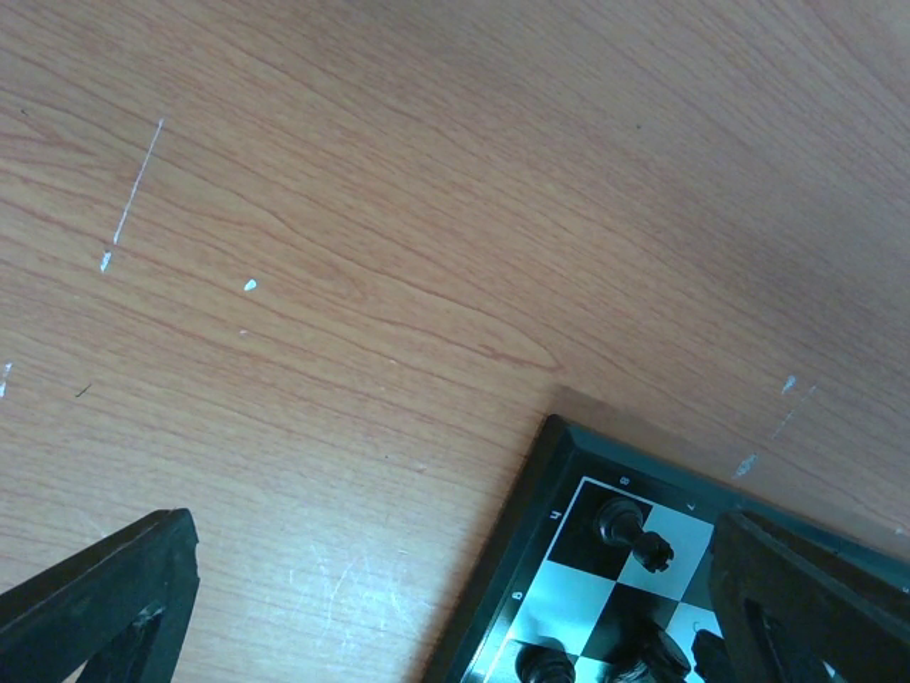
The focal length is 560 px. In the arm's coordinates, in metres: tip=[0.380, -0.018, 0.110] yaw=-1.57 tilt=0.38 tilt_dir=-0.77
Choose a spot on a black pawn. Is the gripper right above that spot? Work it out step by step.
Black pawn: pixel (617, 522)
Spot straight below the gripper: (376, 401)
Offset right in the picture ~ 0.077 m
Offset up in the picture ~ -0.041 m
Picture right, in the arm's axes = (cos(yaw), sin(yaw)) = (cos(-1.57), sin(-1.57)) = (0.001, -1.000)
Picture up, in the arm's axes = (-sin(yaw), cos(yaw)) = (1.000, 0.001)
Move = offset right * picture right + offset up * picture up = 0.077 * (0.001, -1.000) + (-0.041) * (1.000, 0.001) = (-0.041, -0.077) m
New position = tip + move = (0.380, -0.018) + (-0.041, -0.077) = (0.339, -0.095) m
Length of the move = sqrt((-0.041)**2 + (-0.077)**2) = 0.087 m
Lined up (within 0.02 m)? 0.087 >= 0.02, so no
